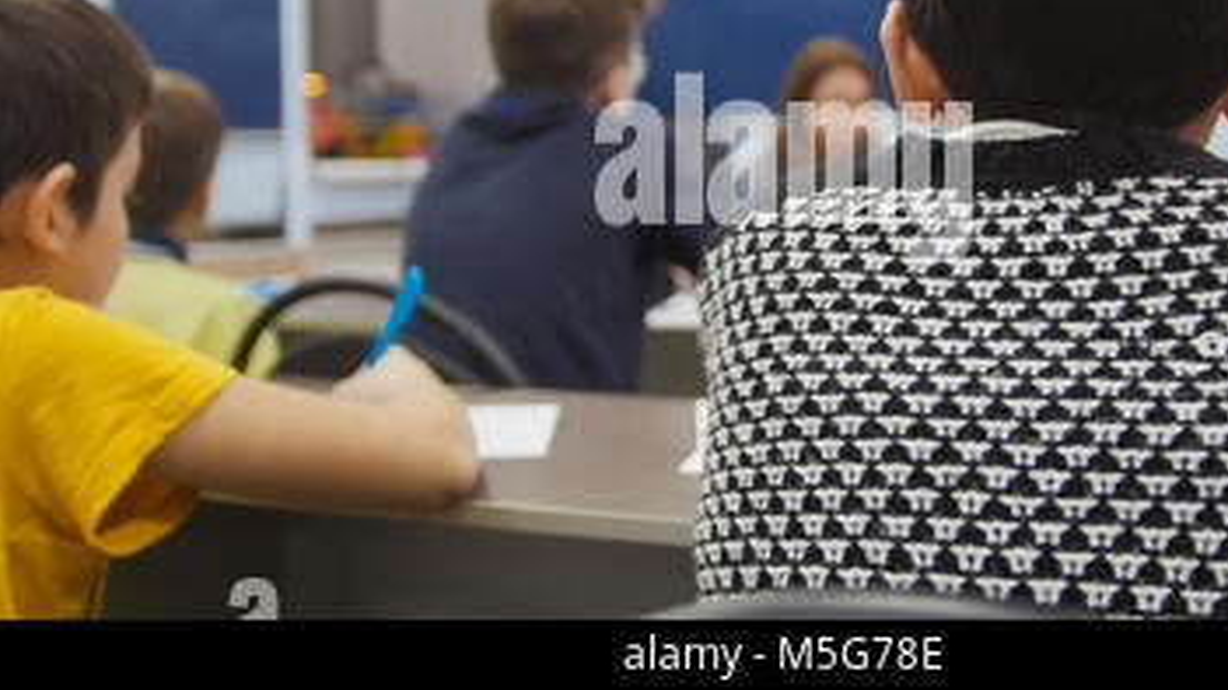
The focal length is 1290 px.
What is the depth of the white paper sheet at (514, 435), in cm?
102.3
